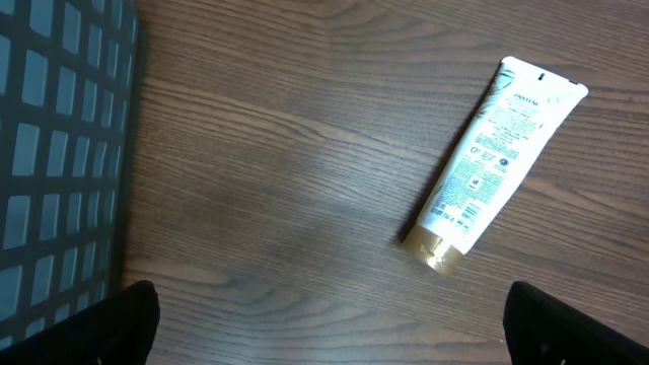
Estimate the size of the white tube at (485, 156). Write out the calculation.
Actual size ~ 20.4 cm
Opposite edges: (413, 254), (548, 71)
Size in the image = sqrt((548 - 413)**2 + (254 - 71)**2) = 227 px
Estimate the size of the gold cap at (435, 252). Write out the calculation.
Actual size ~ 4.7 cm
Opposite edges: (408, 234), (456, 266)
Size in the image = sqrt((456 - 408)**2 + (266 - 234)**2) = 58 px
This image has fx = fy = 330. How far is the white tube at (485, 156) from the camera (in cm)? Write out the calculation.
Distance from the camera = focal length * actual size / size in the image = 330 * 20.4 / 227 = 29.7 cm
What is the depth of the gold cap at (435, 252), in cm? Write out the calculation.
Distance from the camera = focal length * actual size / size in the image = 330 * 4.7 / 58 = 26.7 cm
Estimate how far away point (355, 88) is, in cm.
31.4
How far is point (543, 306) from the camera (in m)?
0.076
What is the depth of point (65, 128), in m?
0.192
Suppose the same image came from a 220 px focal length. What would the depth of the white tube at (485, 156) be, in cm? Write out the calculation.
Distance from the camera = focal length * actual size / size in the image = 220 * 20.4 / 227 = 19.8 cm
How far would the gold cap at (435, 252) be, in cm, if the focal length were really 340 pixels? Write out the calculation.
Distance from the camera = focal length * actual size / size in the image = 340 * 4.7 / 58 = 27.6 cm
